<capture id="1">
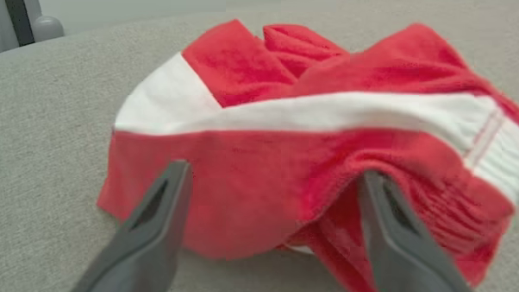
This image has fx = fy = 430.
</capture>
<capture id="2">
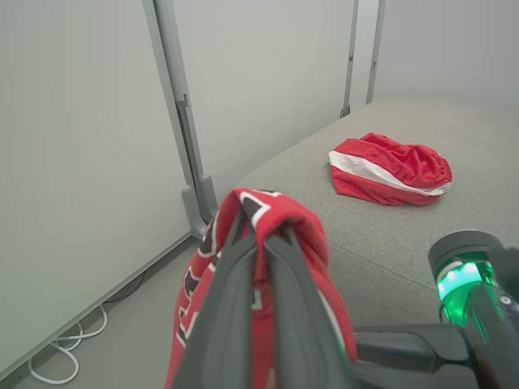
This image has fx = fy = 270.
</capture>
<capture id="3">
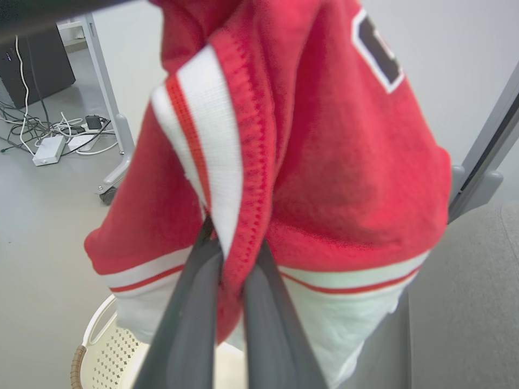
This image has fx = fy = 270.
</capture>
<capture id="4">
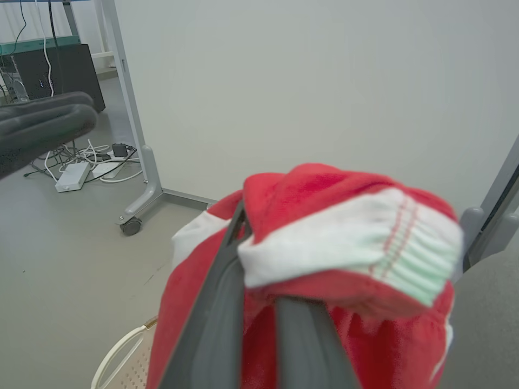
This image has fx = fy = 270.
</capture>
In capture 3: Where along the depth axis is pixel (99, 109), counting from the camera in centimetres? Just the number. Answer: 148.2
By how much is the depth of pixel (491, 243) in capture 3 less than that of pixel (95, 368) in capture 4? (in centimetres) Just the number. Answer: 17.5
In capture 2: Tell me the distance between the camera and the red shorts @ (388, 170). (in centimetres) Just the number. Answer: 45.5
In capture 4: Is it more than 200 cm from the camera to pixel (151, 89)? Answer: no
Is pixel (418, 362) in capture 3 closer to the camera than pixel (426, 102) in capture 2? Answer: yes
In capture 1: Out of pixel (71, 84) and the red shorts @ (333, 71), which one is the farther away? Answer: pixel (71, 84)
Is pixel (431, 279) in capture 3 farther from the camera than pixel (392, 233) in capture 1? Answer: yes
